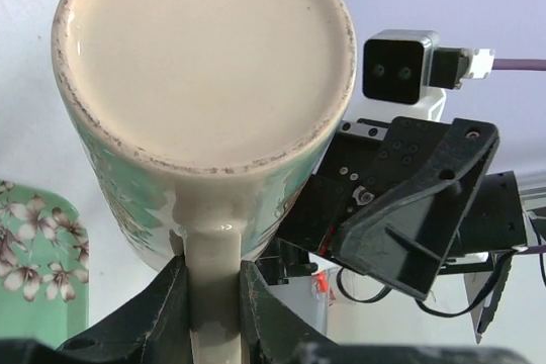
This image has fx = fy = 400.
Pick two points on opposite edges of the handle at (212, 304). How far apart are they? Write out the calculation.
Actual span ≈ 1.2 cm
Endpoints: (189, 304), (239, 304)
Apparent span = 239 - 189 = 50 px
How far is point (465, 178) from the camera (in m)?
0.210
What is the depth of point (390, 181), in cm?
23.8
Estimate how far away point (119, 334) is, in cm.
7.9
